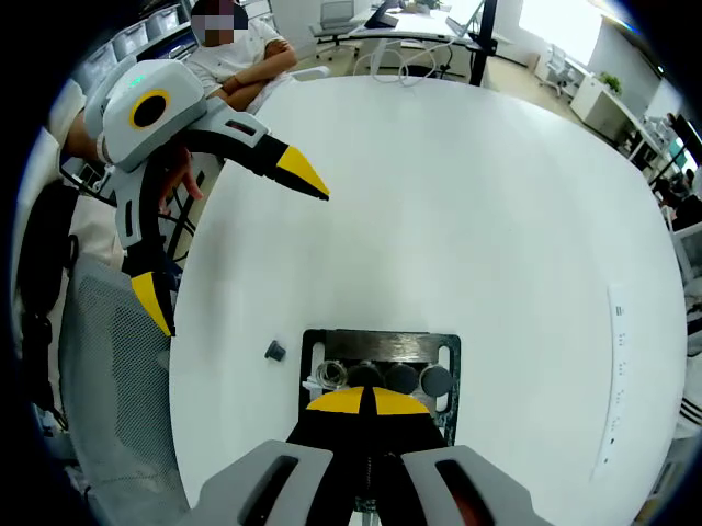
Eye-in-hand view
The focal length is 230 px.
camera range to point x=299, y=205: 0.249 metres
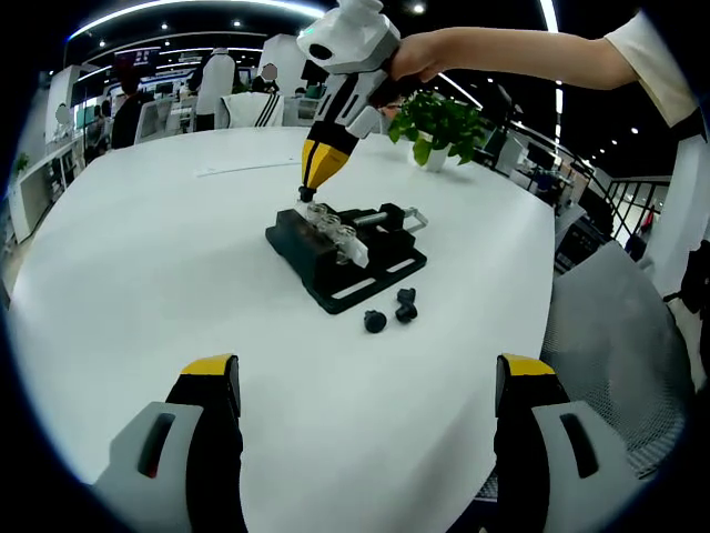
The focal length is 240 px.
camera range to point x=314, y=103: 2.376 metres
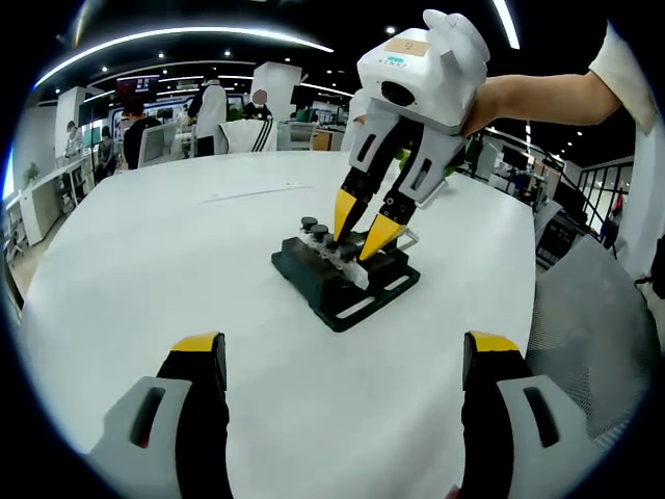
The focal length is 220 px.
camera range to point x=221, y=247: 0.284 metres
